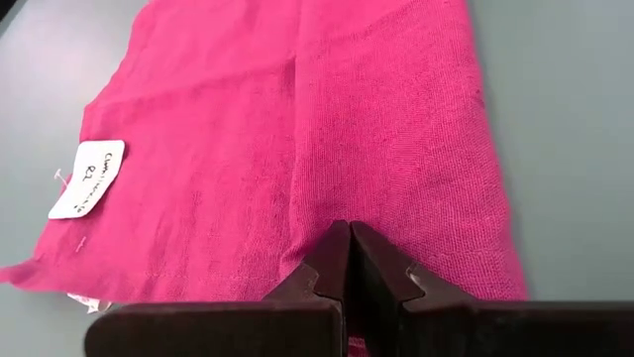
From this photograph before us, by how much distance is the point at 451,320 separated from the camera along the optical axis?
0.042m

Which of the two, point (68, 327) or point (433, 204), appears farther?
point (68, 327)

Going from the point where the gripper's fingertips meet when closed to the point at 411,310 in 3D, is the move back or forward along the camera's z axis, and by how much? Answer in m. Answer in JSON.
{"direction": "back", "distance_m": 0.054}

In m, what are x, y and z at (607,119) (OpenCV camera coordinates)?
(0.093, -0.020, 0.102)

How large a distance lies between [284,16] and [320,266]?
0.148 m

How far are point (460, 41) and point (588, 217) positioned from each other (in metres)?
0.076

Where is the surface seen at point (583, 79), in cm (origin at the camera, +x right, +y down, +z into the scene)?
(9.1, -3.5, 10.9)

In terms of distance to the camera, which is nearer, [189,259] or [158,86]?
[189,259]

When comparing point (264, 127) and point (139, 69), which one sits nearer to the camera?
point (264, 127)

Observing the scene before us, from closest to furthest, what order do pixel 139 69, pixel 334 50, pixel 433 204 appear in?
pixel 433 204 → pixel 334 50 → pixel 139 69

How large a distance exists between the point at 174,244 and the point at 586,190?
0.155 m

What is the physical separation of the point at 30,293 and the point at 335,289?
20.9 centimetres

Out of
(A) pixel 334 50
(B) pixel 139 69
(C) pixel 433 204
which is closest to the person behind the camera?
(C) pixel 433 204

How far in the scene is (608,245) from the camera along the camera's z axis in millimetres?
91

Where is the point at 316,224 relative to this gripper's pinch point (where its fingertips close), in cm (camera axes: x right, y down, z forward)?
(-1.1, -0.4, 0.5)

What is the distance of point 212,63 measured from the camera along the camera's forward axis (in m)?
0.177

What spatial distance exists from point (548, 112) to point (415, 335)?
0.098 metres

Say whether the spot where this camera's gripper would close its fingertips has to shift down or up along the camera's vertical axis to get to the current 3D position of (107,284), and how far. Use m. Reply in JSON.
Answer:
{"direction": "down", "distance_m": 0.030}

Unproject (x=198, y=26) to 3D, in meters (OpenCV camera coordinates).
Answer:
(-0.075, -0.095, 0.196)

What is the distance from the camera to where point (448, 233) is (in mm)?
99

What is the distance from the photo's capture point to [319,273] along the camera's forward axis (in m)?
0.069

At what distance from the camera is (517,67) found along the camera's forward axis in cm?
11.9

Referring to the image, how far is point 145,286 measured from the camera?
0.140 meters

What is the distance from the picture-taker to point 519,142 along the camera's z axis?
4.31 inches

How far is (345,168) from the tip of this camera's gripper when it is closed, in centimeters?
2.6

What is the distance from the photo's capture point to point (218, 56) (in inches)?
7.00
